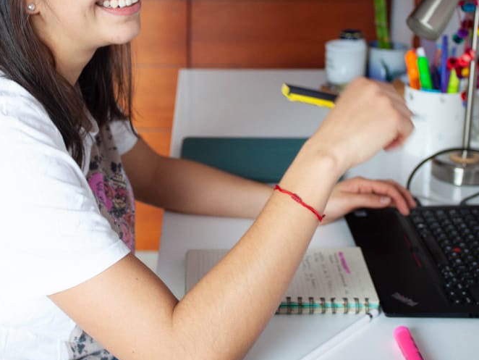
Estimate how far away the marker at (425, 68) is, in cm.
149.0
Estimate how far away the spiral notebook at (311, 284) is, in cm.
105.2
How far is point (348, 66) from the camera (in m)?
2.029
